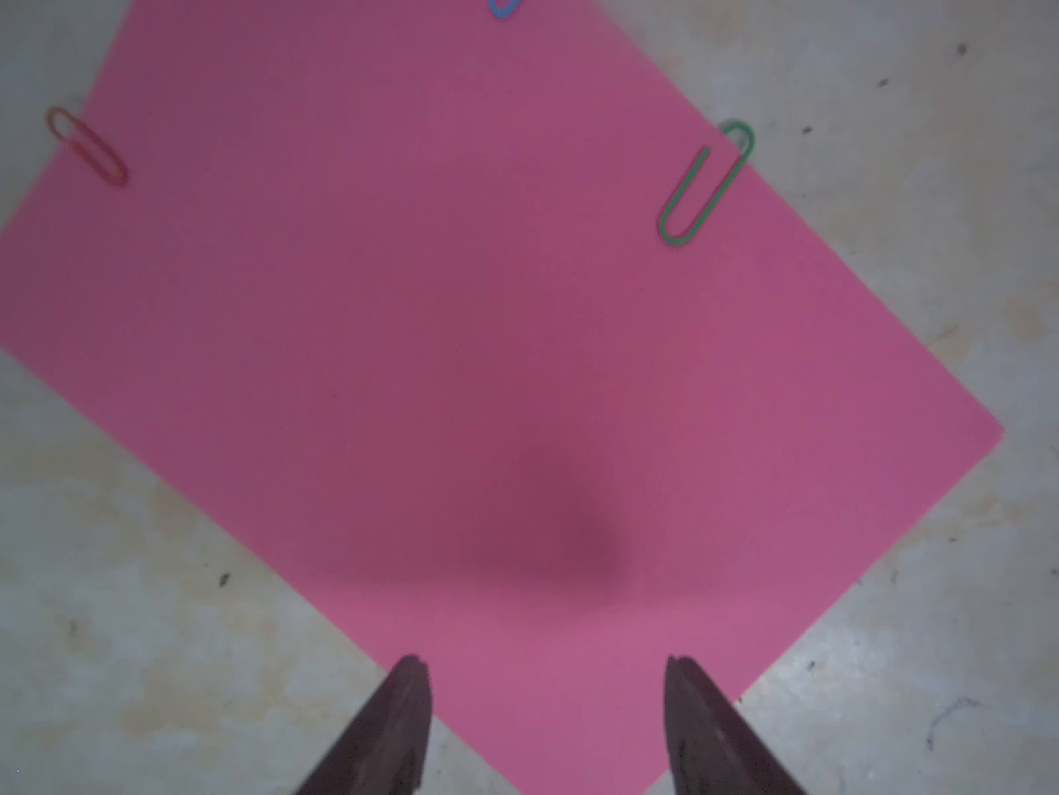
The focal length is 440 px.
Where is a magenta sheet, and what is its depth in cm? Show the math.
Position in the image: (433, 310)
Opposite edges: (124, 28), (815, 618)
Span in the image = sqrt((815 - 124)^2 + (618 - 28)^2) = 909 px
True span ≈ 20.5 cm
Depth = focal length * true span / span in the image = 440 * 20.5 / 909 = 9.9 cm
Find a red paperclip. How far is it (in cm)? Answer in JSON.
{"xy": [86, 146], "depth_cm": 10.4}
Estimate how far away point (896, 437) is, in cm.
10.1
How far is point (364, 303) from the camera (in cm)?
10.5
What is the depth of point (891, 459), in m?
0.102
